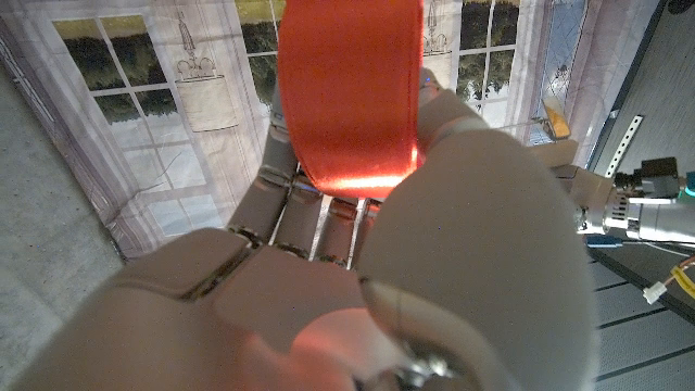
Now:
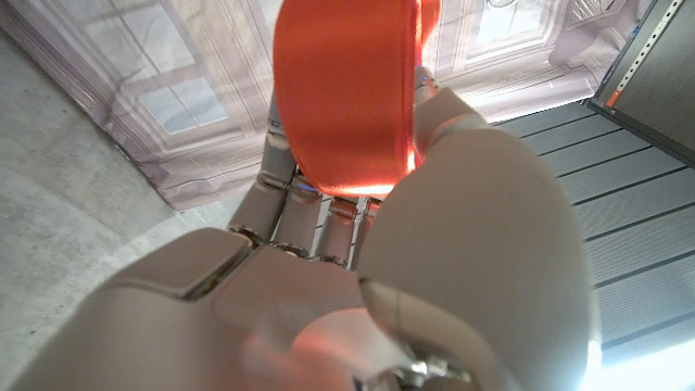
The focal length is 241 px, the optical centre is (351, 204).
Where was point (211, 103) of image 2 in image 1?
[211, 215]
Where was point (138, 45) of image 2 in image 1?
[162, 168]
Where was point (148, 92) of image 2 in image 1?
[157, 202]
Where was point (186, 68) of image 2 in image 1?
[197, 187]
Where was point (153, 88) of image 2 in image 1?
[163, 199]
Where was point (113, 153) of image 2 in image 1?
[106, 248]
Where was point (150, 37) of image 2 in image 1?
[174, 163]
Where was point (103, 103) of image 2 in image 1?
[115, 206]
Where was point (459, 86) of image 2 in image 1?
hidden
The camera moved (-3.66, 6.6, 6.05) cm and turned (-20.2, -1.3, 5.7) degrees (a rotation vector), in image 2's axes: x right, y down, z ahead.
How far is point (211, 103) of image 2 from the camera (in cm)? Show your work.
Match in image 1: (211, 215)
Lens distortion: small, but non-square pixels can throw off triangulation
Depth by eye ≈ 64.8 cm
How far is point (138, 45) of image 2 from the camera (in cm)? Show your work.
Match in image 1: (162, 168)
Lens distortion: small, but non-square pixels can throw off triangulation
Depth by eye ≈ 53.3 cm
